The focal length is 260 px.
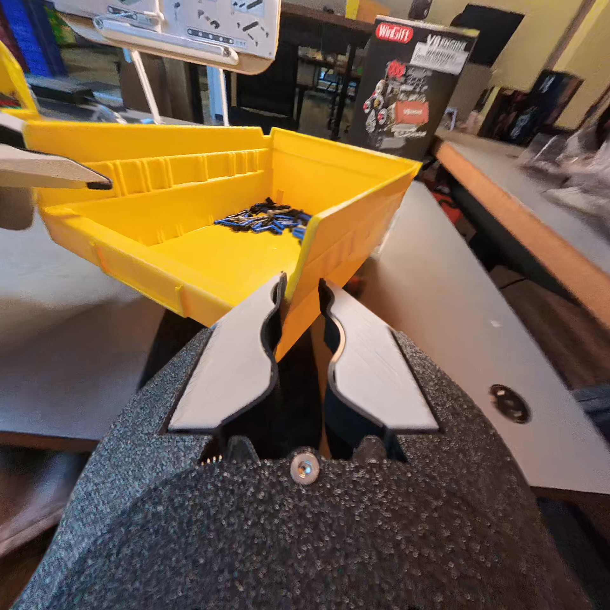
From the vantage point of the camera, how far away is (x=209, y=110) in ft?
11.304

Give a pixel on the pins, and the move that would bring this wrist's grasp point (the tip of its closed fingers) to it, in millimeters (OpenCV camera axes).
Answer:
(264, 221), offset (-52, -92, 174)

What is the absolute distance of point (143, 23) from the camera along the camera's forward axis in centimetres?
39.6

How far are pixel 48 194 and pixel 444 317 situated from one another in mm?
374

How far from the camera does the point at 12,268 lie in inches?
9.53

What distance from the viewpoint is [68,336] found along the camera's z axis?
20.4cm

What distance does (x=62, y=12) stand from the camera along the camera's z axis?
39.2 centimetres

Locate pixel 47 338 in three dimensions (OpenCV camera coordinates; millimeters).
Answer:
(-201, 26, 200)

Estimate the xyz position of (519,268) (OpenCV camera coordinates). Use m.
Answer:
(0.307, -0.052, 0.366)

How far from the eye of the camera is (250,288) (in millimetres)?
227

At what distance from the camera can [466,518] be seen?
0.149 ft

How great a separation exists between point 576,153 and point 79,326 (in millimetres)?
694

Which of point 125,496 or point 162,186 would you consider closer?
point 125,496

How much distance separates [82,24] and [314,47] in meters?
1.545

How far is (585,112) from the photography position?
3.233m

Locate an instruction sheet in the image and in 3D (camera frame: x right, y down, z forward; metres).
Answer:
(171,30), at (-0.211, -0.435, 0.405)

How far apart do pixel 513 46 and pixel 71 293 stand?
467.5cm

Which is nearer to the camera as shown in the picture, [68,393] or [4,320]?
[68,393]

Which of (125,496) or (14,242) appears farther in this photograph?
(14,242)

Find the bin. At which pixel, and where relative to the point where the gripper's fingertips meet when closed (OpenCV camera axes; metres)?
[148, 135], offset (-0.138, -0.135, 0.073)
